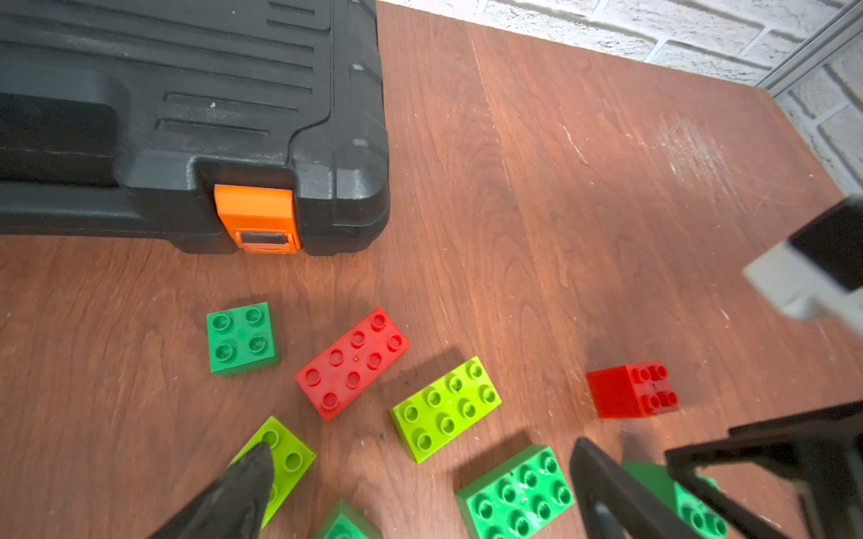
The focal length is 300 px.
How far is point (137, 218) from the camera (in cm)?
15.4
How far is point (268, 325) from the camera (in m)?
0.178
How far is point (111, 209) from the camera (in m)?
0.151
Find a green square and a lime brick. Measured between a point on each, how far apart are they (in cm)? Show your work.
Green square: pixel (243, 338), depth ≈ 17.3 cm
Lime brick: pixel (285, 459), depth ≈ 15.4 cm
Gap in the image plane ≈ 6.3 cm
Depth gap = 17.3 − 15.4 = 1.9 cm
Total distance = √(gap in the image plane² + depth gap²) = √(6.3² + 1.9²) = 6.6 cm
